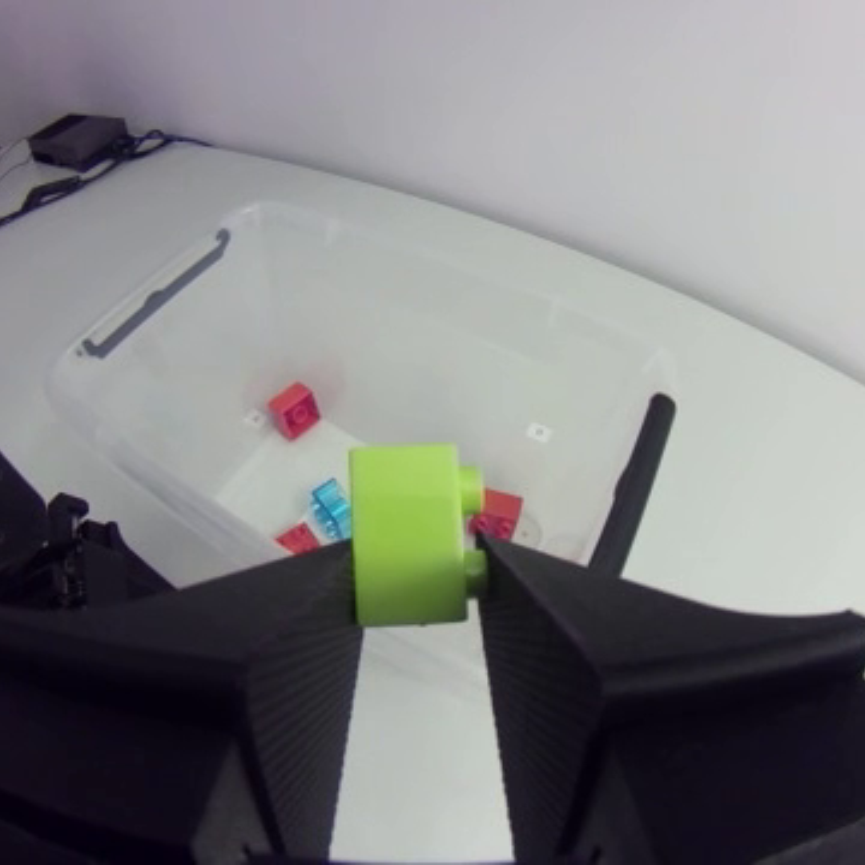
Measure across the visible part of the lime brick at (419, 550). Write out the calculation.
True size ≈ 3.2 cm
Edge pixels: (416, 445), (422, 623)
Apparent size = sqrt((422 - 416)^2 + (623 - 445)^2) = 178 px
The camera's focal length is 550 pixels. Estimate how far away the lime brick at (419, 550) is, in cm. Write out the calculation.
Distance = focal length * true size / apparent size = 550 * 3.2 / 178 = 9.9 cm
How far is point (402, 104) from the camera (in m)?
0.58
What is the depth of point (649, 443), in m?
0.21
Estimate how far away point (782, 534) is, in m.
0.38
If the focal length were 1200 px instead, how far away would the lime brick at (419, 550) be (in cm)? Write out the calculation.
Distance = focal length * true size / apparent size = 1200 * 3.2 / 178 = 21.6 cm
